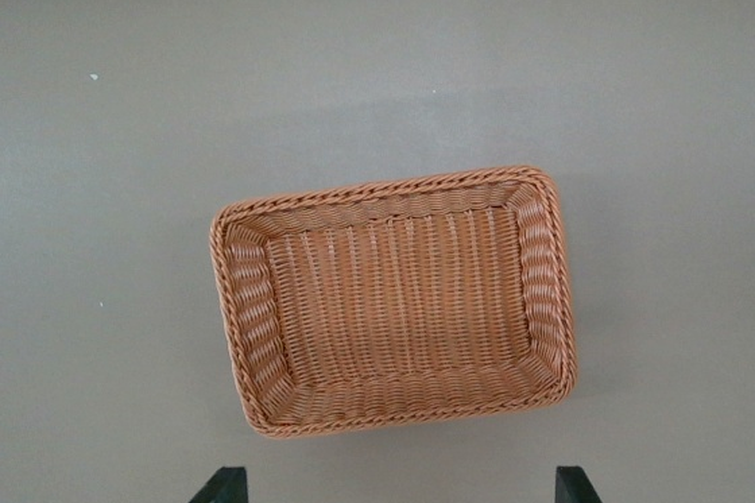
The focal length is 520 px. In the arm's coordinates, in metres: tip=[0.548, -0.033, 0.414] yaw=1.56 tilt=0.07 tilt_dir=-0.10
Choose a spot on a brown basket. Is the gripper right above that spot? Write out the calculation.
Brown basket: pixel (387, 302)
Spot straight below the gripper: (428, 280)
Offset right in the image ≈ -0.045 m
Offset up in the image ≈ -0.023 m
Image right, in the arm's axes = (cos(yaw), sin(yaw)) = (cos(1.56), sin(1.56)) = (0.011, 1.000)
Image up, in the arm's axes = (-sin(yaw), cos(yaw)) = (-1.000, 0.011)
Move = offset right × image right + offset up × image up = -0.045 × (0.011, 1.000) + (-0.023) × (-1.000, 0.011) = (0.023, -0.045) m
Goal = tip + move = (0.548, -0.033) + (0.023, -0.045) = (0.571, -0.078) m
Distance to move = √(0.023² + (-0.045)²) = 0.051 m
Lined up (within 0.02 m)? 0.051 ≥ 0.02, so no
